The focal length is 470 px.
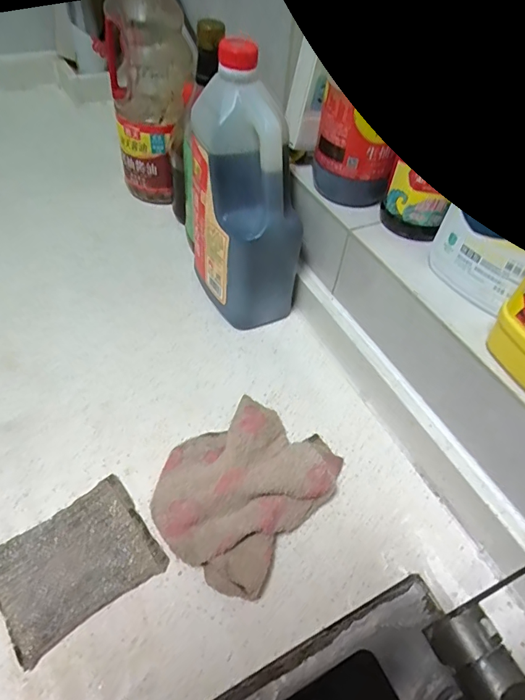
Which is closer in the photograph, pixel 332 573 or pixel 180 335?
pixel 332 573

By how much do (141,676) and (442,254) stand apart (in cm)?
41.0

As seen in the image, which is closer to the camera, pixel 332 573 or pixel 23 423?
pixel 332 573

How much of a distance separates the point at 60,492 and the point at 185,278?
11.77 inches

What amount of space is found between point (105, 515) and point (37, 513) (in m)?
0.060

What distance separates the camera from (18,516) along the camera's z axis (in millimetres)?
389

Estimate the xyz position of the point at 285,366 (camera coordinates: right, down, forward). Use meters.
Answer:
(0.026, 0.018, 0.518)

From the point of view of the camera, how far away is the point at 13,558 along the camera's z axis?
0.359 meters

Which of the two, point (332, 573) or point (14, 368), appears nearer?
point (332, 573)

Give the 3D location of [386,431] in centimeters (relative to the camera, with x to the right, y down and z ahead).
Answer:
(12.7, 8.4, 47.6)

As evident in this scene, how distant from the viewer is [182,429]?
1.473 feet

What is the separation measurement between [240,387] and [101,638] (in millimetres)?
246

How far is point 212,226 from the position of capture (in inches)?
18.97

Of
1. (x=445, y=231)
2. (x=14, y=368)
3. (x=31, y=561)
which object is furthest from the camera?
(x=14, y=368)

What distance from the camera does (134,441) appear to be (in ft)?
1.436

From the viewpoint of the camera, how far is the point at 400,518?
418 millimetres

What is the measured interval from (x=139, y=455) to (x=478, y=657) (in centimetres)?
30.0

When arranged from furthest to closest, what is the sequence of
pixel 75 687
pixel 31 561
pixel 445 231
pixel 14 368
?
pixel 14 368, pixel 445 231, pixel 31 561, pixel 75 687

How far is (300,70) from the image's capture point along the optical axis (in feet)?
1.538

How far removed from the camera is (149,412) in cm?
45.6

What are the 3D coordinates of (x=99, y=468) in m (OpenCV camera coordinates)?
(-0.148, 0.108, 0.423)

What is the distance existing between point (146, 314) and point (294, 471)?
274mm

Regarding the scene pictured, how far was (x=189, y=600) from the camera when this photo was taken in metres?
0.359
